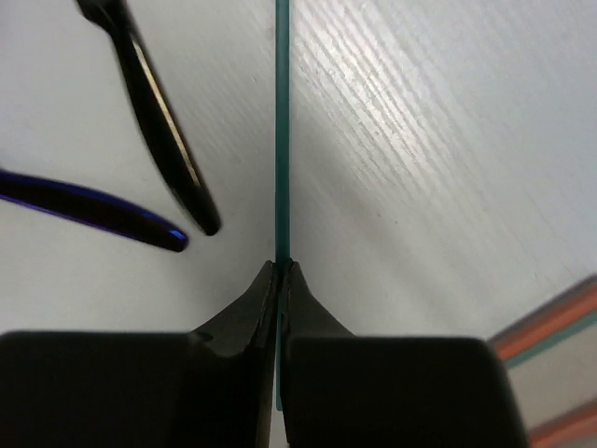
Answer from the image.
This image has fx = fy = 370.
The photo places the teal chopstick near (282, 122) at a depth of 162 millimeters.
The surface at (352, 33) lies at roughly 151 millimeters from the camera.
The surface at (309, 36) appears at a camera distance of 152 millimeters.
